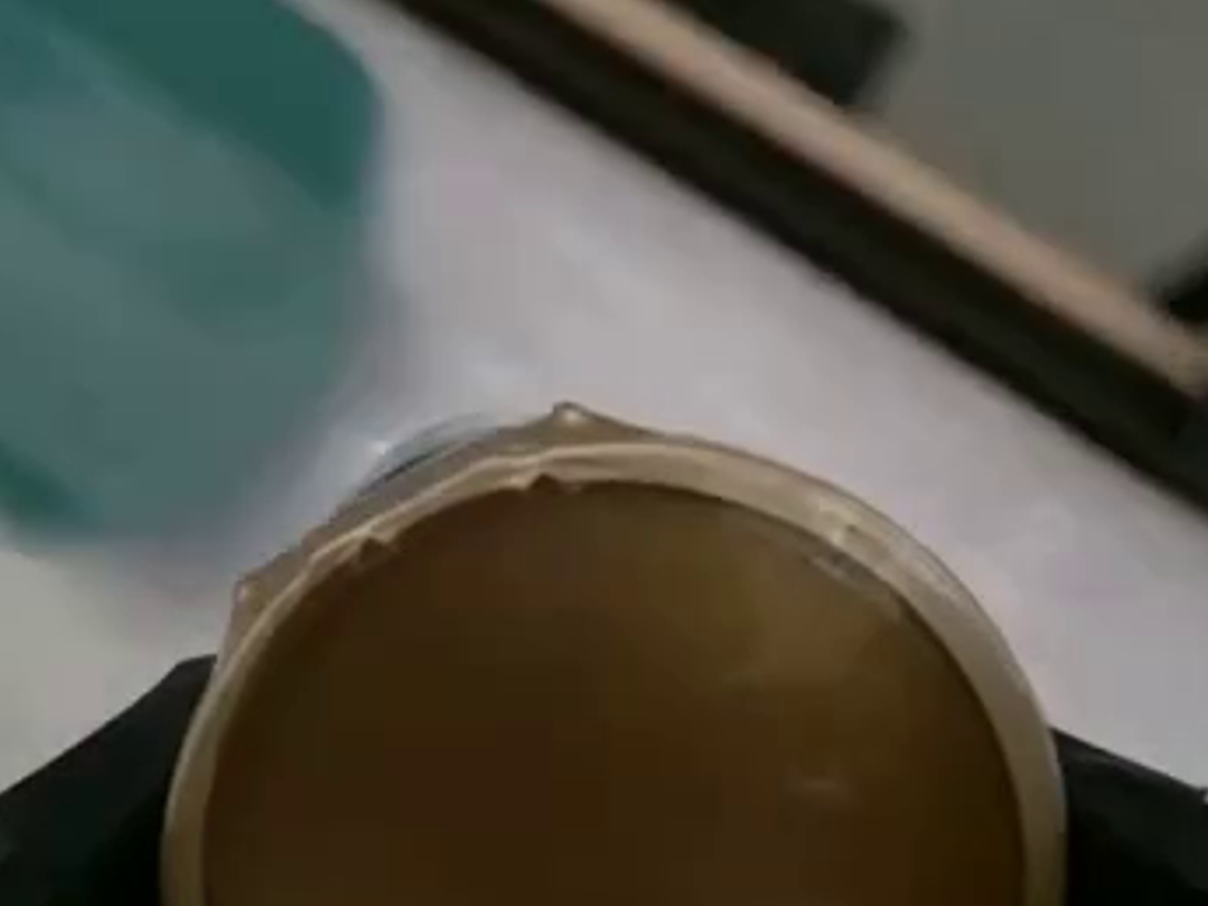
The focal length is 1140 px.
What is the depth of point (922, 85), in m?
0.88
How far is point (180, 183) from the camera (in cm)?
34.5
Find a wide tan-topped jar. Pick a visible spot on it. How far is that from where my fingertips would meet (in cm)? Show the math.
Where the fingertips would meet: pixel (567, 712), depth: about 10.9 cm
Wide tan-topped jar: pixel (618, 841), depth: about 7.8 cm
Forward = object depth - fingertip depth = 7.8 - 10.9 = -3.1 cm
Right of the fingertips: about 0.0 cm
Down from the fingertips: about 0.4 cm
Total distance = sqrt(forward^2 + right^2 + down^2) = sqrt((-3.1)^2 + 0.0^2 + 0.4^2) = 3.1 cm
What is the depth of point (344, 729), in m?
0.08
